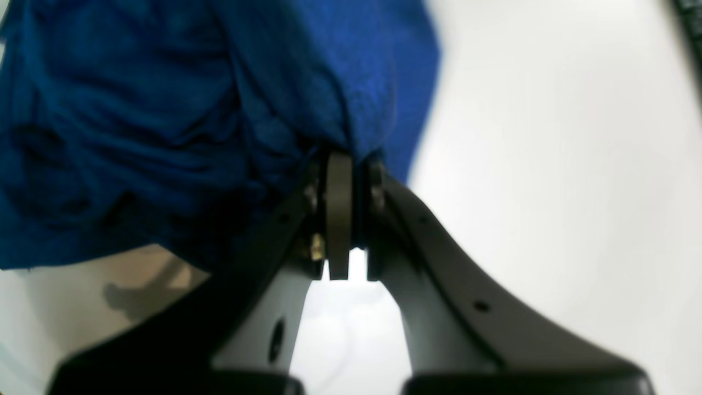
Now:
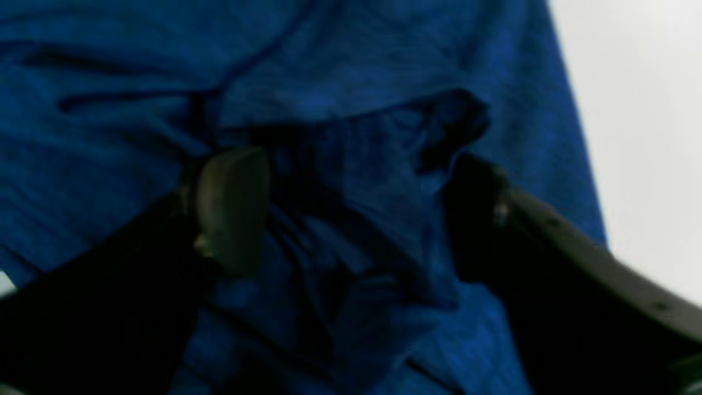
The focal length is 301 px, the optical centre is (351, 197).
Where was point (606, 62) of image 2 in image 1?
[462, 128]
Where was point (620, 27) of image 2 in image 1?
[466, 110]
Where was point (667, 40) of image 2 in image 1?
[489, 116]
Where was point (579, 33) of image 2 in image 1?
[447, 113]
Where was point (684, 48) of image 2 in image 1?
[498, 120]
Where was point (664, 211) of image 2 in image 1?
[502, 206]
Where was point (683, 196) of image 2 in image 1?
[510, 197]
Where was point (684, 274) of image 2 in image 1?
[518, 241]
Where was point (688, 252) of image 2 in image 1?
[518, 228]
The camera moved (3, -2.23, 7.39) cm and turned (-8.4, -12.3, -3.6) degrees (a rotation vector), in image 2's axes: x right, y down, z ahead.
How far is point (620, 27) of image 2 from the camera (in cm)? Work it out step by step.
Match in image 1: (466, 110)
Lens distortion: small
With the camera's turn undone = (466, 110) rotated by (8.4, 12.3, 3.6) degrees = (566, 56)
Shift in x = 566 - 620 = -54 px
Pixels from centre = 566 - 351 = 215 px
Depth = (focal length * move right - pixels from centre * move ahead) / shift = (301 * 3 - 215 * 7.39) / (-54) = (903 - 1588.85) / (-54) = -685.85 / (-54) = 12.7 cm
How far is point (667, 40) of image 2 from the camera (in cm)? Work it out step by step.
Match in image 1: (489, 116)
Lens distortion: too large to triangulate
Depth: about 11.7 cm
